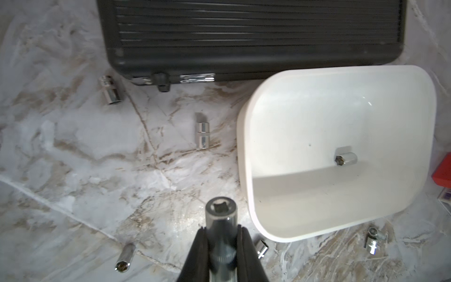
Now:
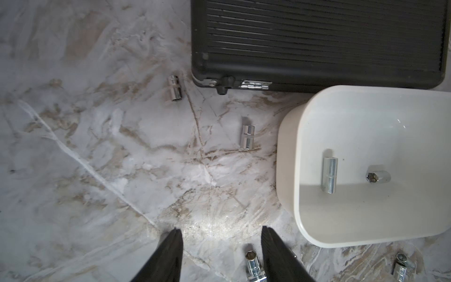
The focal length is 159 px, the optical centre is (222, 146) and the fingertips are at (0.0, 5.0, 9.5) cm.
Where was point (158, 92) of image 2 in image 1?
[93, 95]
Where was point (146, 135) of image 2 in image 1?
[87, 146]
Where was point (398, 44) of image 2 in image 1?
[350, 16]
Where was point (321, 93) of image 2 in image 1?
[268, 82]
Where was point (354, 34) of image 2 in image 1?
[299, 8]
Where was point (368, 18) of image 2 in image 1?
out of view
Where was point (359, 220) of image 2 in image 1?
[326, 206]
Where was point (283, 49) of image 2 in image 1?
[216, 34]
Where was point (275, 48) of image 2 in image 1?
[205, 33]
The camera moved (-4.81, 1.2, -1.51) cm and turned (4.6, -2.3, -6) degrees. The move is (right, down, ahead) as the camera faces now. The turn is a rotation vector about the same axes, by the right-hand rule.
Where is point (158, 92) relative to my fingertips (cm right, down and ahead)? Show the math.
Match in image 1: (93, 95)
Lens distortion: small
With the camera's turn undone = (93, 95) rotated by (-4.6, 2.3, 6) degrees = (111, 98)
Shift in x = 111 - 158 = -47 px
Pixels from centre = 111 - 222 = -111 px
Depth = (focal length × move right - pixels from centre × move ahead) / shift = (159 × (-4.81) - (-111) × (-1.51)) / (-47) = (-764.79 - 167.61) / (-47) = -932.4 / (-47) = 19.8 cm
Right of the camera ≈ -8.1 cm
Down from the camera ≈ -6.4 cm
From the fingertips = (right, down, depth) - fingertips = (-8.1, -6.4, 19.8) - (0.0, 5.0, 9.5) = (-8.1, -11.4, 10.3) cm
Between the fingers? no
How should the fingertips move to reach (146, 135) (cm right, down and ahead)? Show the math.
Match in image 1: (87, 146)
Lens distortion: small
With the camera's turn undone = (87, 146) rotated by (-4.6, 2.3, 6) degrees = (98, 145)
Shift in x = 98 - 146 = -48 px
Pixels from centre = 98 - 222 = -124 px
Depth = (focal length × move right - pixels from centre × move ahead) / shift = (159 × (-4.81) - (-124) × (-1.51)) / (-48) = (-764.79 - 187.24) / (-48) = -952.03 / (-48) = 19.8 cm
Right of the camera = (x - centre x) × depth / focal length = (146 - 222) × 19.8 / 159 = -9.5 cm
Down from the camera = (y - centre y) × depth / focal length = (135 - 146) × 19.8 / 159 = -1.4 cm
From the fingertips = (right, down, depth) - fingertips = (-9.5, -1.4, 19.8) - (0.0, 5.0, 9.5) = (-9.5, -6.4, 10.3) cm
Between the fingers? no
